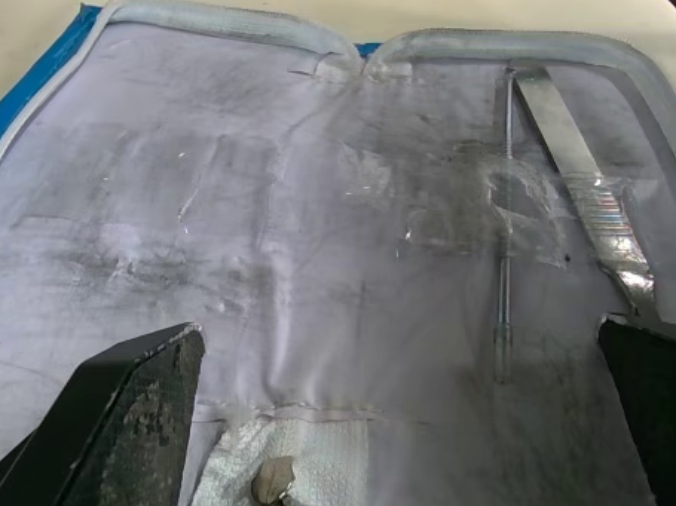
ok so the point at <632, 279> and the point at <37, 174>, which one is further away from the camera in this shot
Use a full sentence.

Looking at the point at <632, 279> and the point at <37, 174>, the one further back is the point at <37, 174>.

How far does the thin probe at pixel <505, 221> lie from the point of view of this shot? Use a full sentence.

The photo places the thin probe at pixel <505, 221> at a depth of 13.2 cm.

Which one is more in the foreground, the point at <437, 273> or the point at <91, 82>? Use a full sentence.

Measured from the camera, the closer of the point at <437, 273> and the point at <91, 82> is the point at <437, 273>.

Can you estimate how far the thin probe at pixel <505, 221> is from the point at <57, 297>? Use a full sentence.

The distance separating the point at <57, 297> and the thin probe at pixel <505, 221> is roughly 9.7 cm.

